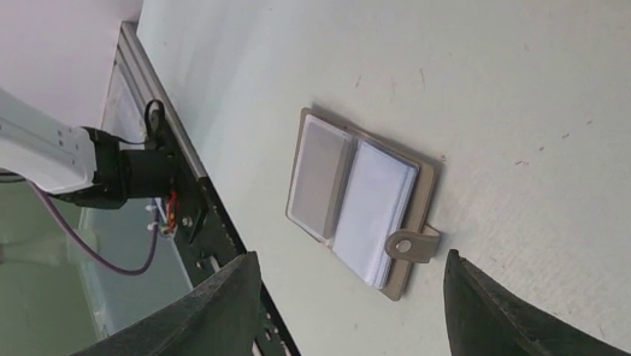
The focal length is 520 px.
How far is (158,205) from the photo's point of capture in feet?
2.427

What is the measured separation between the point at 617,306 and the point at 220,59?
0.472m

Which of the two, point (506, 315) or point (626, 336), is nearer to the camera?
point (506, 315)

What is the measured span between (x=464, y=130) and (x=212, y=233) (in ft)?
1.227

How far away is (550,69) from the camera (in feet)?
0.916

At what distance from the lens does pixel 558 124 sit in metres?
0.276

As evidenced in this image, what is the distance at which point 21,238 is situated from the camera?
989 millimetres

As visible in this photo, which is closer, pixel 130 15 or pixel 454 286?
pixel 454 286

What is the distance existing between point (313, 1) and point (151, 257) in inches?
18.40

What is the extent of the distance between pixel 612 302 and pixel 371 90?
8.79 inches

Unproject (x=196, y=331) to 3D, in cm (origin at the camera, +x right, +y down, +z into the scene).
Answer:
(-2.1, 2.7, 9.2)

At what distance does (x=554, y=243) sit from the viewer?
0.909ft

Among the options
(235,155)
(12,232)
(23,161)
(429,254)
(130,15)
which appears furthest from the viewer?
(12,232)

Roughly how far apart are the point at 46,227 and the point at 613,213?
103.0cm

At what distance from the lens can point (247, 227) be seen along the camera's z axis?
1.828 feet

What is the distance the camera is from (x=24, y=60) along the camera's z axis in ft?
2.736

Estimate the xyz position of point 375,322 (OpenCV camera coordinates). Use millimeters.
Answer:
(47, 113, 397)

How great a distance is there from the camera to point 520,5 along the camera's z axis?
29.4cm

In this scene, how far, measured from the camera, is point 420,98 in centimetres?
35.7

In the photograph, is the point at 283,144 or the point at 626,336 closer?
the point at 626,336

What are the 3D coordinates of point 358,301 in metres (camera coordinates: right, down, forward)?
(0.035, 0.099, 0.413)

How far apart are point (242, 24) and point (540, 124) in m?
0.360

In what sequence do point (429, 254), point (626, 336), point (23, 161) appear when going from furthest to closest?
point (23, 161)
point (429, 254)
point (626, 336)
